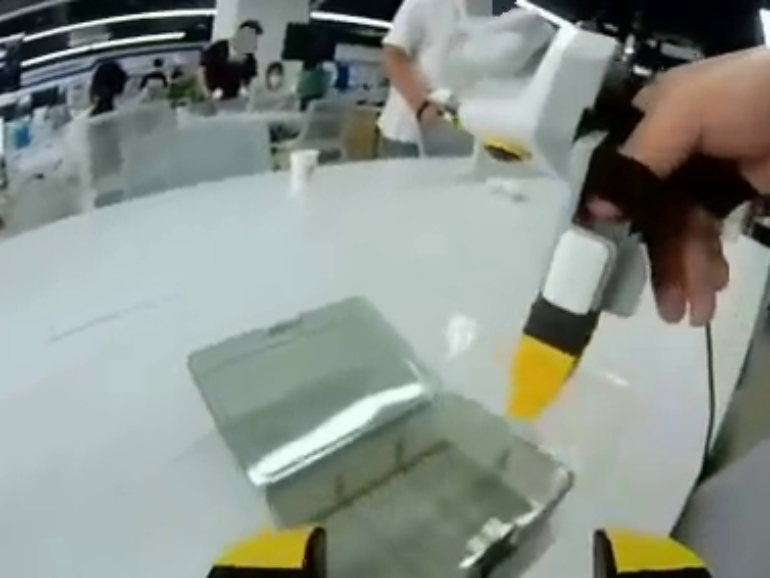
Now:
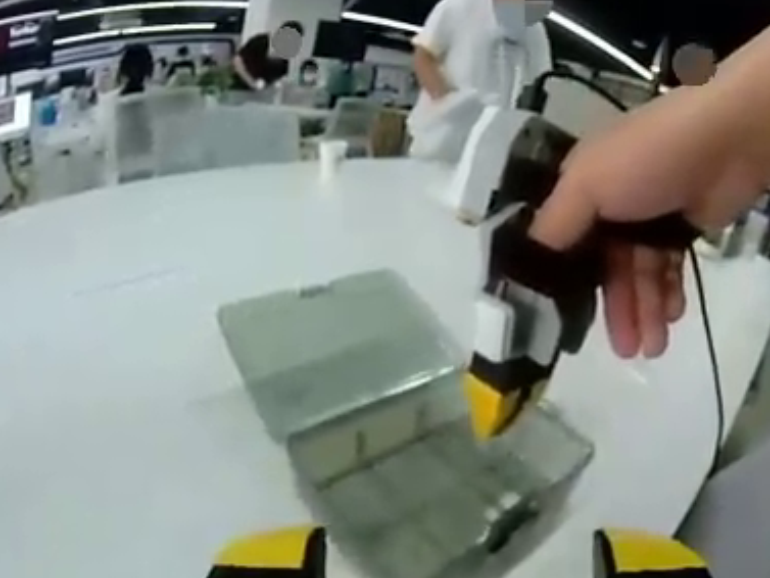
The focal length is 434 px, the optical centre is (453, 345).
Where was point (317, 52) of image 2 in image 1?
[287, 54]
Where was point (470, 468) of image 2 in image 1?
[453, 499]
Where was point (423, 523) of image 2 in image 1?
[407, 559]
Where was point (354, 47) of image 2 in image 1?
[324, 47]
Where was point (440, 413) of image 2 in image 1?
[418, 445]
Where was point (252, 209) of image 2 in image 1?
[225, 228]
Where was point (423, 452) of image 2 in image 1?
[404, 486]
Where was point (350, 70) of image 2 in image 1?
[320, 70]
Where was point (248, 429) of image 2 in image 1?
[229, 472]
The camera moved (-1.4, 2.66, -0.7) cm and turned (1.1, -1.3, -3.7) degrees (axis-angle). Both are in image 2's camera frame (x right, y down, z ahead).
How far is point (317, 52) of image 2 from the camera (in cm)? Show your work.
Same point in image 1: (287, 54)
Lens distortion: too large to triangulate
Depth by eye ≈ 301.8 cm
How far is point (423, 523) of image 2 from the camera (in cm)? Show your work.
Same point in image 1: (407, 559)
Lens distortion: too large to triangulate
Depth by eye ≈ 25.5 cm
